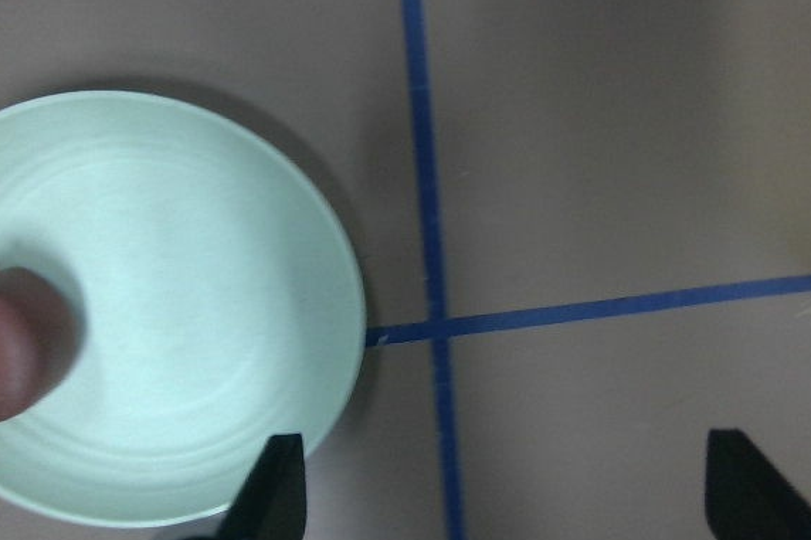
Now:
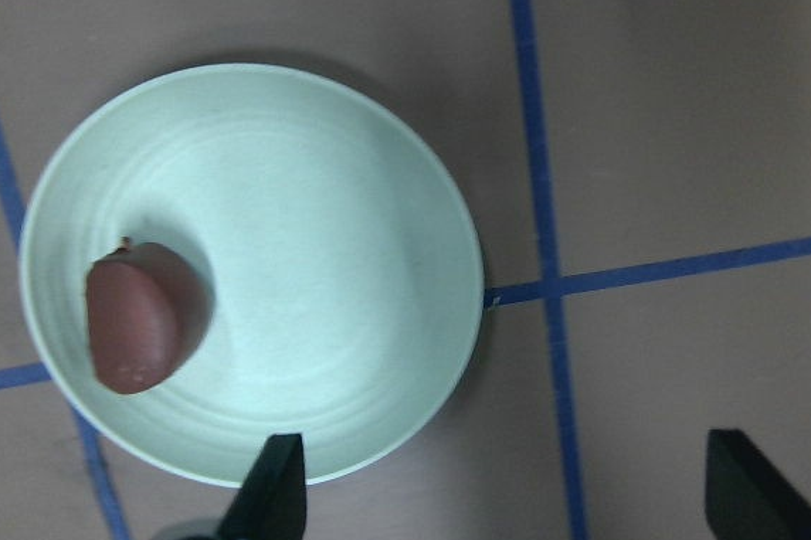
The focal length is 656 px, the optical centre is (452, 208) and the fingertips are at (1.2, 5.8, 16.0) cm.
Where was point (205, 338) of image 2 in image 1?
[73, 369]
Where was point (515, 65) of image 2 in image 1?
[408, 110]
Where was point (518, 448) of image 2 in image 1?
[400, 489]
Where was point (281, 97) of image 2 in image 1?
[166, 126]
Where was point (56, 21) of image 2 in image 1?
out of view
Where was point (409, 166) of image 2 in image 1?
[294, 202]
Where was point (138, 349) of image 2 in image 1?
out of view
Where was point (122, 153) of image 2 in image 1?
out of view
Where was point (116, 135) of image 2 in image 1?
out of view
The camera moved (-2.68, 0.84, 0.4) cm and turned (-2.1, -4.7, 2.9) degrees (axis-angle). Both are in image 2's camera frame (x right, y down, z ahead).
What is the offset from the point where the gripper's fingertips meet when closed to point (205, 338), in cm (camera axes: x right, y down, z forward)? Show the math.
Same point in image 1: (73, 369)
Lens distortion: small
Without the rotation = (73, 369) rotated by (2.1, 4.7, -2.9) degrees = (152, 354)
Shift in x = 152 - 205 = -53 px
Pixels from centre = 152 - 452 = -300 px
Depth = (focal length * move right - pixels from centre * move ahead) / shift = (656 * (-2.68) - (-300) * 0.4) / (-53) = (-1758.08 - (-120)) / (-53) = -1638.08 / (-53) = 30.9 cm
Right of the camera = (x - centre x) * depth / focal length = (205 - 452) * 30.9 / 656 = -11.6 cm
Down from the camera = (y - centre y) * depth / focal length = (338 - 208) * 30.9 / 656 = 6.1 cm
Offset = (right, down, depth) - fingertips = (-11.6, 6.1, 30.9) - (1.2, 5.8, 16.0) = (-12.8, 0.3, 14.9) cm
Would closing now pinch that exact spot? no
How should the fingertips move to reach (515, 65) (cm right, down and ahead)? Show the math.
Same point in image 1: (408, 110)
Lens distortion: small
Without the rotation = (408, 110) rotated by (2.1, 4.7, -2.9) degrees = (456, 87)
Shift in x = 456 - 515 = -59 px
Pixels from centre = 456 - 452 = 4 px
Depth = (focal length * move right - pixels from centre * move ahead) / shift = (656 * (-2.68) - 4 * 0.4) / (-59) = (-1758.08 - 1.6) / (-59) = -1759.68 / (-59) = 29.8 cm
Right of the camera = (x - centre x) * depth / focal length = (515 - 452) * 29.8 / 656 = 2.9 cm
Down from the camera = (y - centre y) * depth / focal length = (65 - 208) * 29.8 / 656 = -6.5 cm
Offset = (right, down, depth) - fingertips = (2.9, -6.5, 29.8) - (1.2, 5.8, 16.0) = (1.7, -12.3, 13.8) cm
Would closing now pinch that exact spot? no
